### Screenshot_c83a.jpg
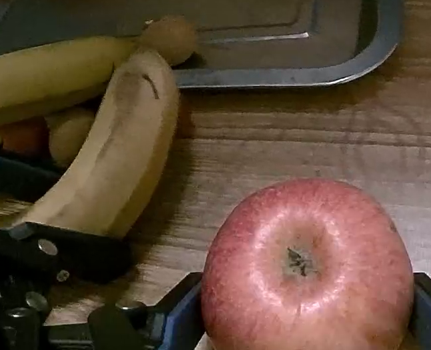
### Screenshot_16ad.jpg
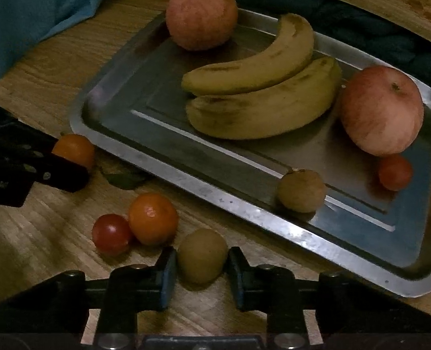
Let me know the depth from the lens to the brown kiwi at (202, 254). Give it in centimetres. around 14.3 cm
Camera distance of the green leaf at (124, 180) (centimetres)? around 19.9 cm
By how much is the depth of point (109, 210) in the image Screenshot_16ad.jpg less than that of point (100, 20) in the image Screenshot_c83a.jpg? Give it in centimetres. 11.2 cm
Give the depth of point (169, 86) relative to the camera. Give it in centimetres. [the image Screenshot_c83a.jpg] around 19.5 cm
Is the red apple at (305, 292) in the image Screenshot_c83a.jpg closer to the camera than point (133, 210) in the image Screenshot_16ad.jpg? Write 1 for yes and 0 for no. 1
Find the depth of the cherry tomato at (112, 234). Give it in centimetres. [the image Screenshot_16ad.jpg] around 16.3 cm
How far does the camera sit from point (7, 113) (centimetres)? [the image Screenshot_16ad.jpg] around 16.6 cm
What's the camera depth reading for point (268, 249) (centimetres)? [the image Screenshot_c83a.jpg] around 11.8 cm
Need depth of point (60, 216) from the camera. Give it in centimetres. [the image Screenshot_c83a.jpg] around 18.7 cm
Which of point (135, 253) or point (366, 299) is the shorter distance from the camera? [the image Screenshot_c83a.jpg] point (366, 299)
